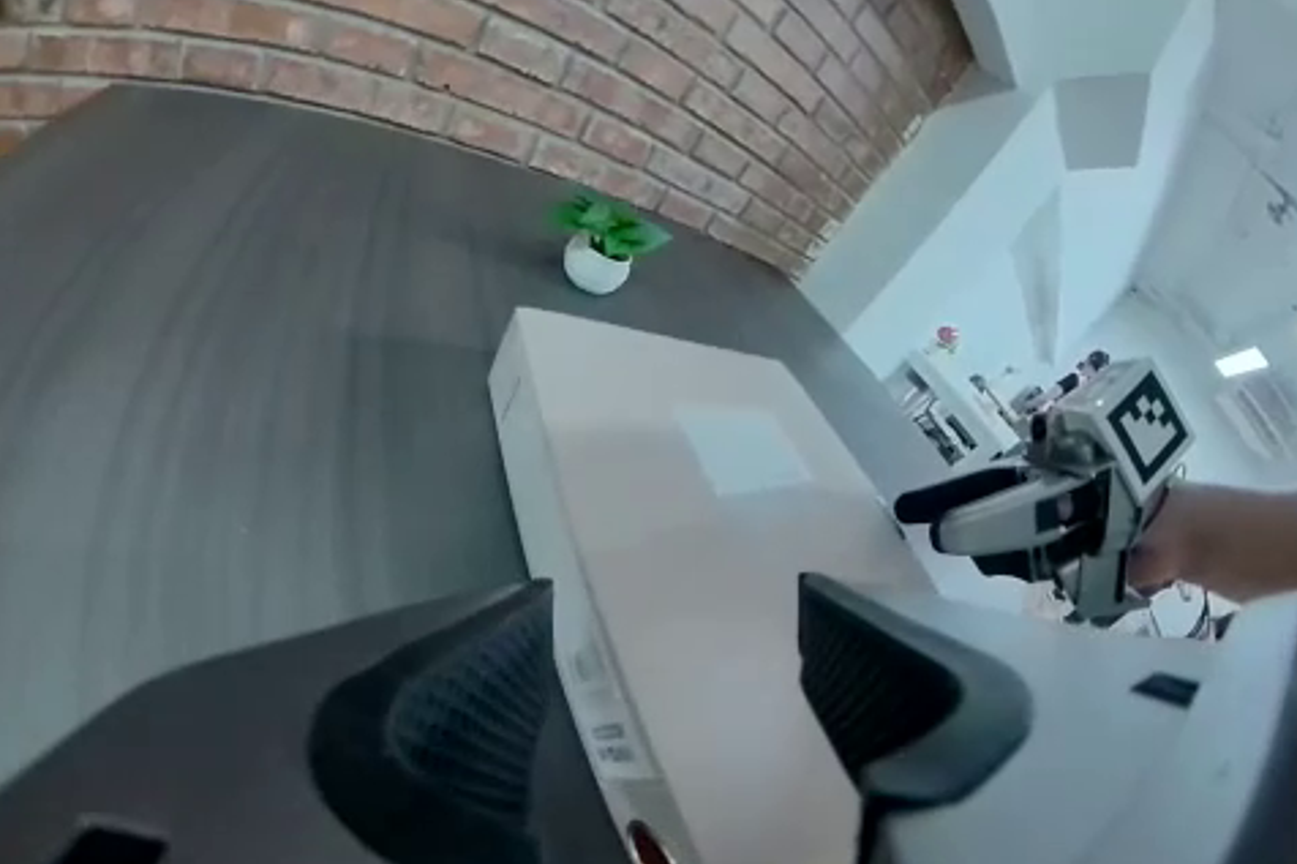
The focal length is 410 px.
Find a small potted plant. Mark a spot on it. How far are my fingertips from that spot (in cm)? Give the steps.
Where the fingertips would meet: pixel (701, 567), depth ≈ 11.0 cm
Small potted plant: pixel (608, 233), depth ≈ 33.9 cm
Forward = object depth − fingertip depth = 33.9 − 11.0 = 22.9 cm
Right of the fingertips ≈ -6.3 cm
Down from the fingertips ≈ -17.8 cm
Total distance = √(forward² + right² + down²) = √(22.9² + (-6.3)² + (-17.8)²) = 29.7 cm
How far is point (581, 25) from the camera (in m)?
0.434
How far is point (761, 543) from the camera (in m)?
0.185
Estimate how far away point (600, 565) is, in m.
0.136
